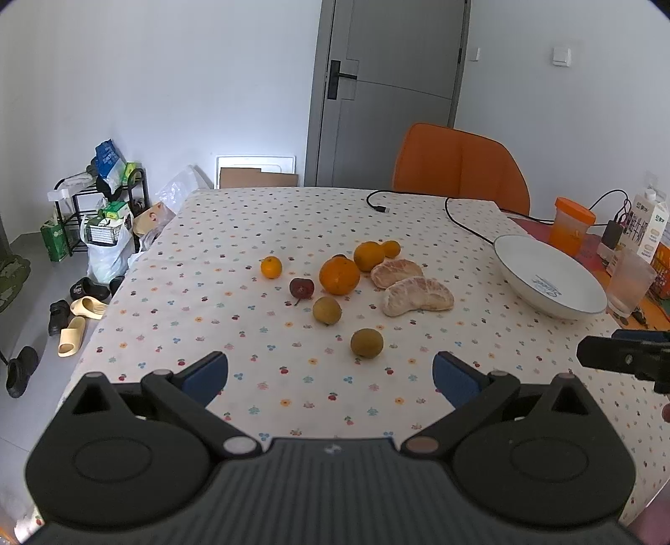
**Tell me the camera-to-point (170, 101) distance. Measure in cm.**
138.0

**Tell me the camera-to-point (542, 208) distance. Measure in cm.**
108.0

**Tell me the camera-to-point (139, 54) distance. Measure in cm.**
115.9

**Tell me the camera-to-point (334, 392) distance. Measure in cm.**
23.8

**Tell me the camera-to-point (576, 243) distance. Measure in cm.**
51.6

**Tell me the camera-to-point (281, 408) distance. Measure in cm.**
22.0

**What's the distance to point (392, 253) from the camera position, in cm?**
41.7

